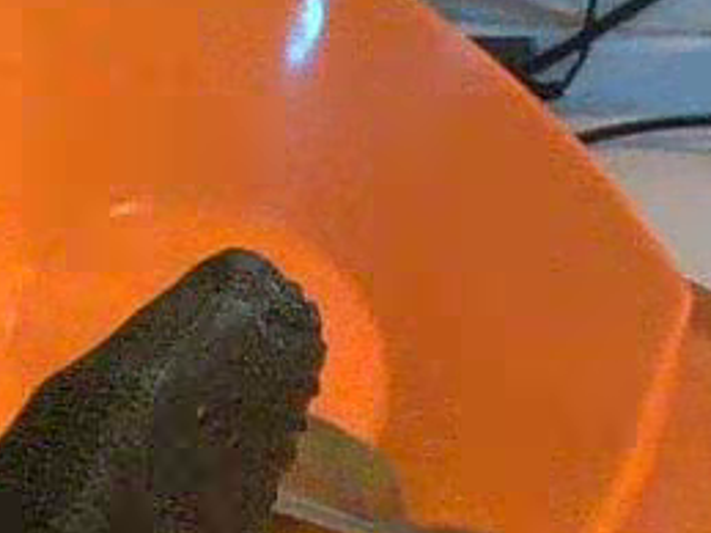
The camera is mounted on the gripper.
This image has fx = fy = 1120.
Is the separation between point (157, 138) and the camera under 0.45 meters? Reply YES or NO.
YES
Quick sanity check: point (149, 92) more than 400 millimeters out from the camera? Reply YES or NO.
NO
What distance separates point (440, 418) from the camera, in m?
0.27 meters
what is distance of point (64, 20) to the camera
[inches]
11 inches
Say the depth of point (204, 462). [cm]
8 centimeters
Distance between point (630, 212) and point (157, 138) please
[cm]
12 centimeters
